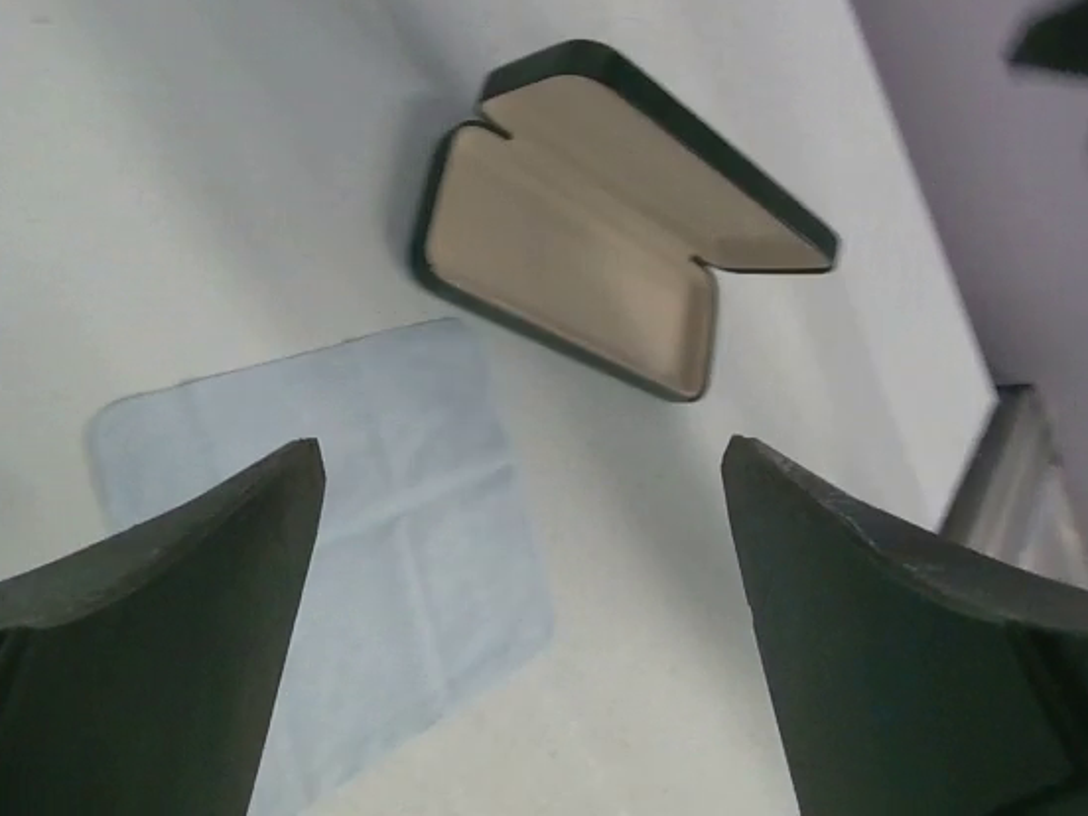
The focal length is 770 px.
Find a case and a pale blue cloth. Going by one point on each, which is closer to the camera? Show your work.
Case: pixel (586, 204), depth ≈ 34.2 cm
Pale blue cloth: pixel (424, 608), depth ≈ 26.7 cm
Comparison: 26.7 < 34.2
Closer to the camera: pale blue cloth
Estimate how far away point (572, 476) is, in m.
0.320
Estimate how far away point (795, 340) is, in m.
0.449
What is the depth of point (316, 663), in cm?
23.9
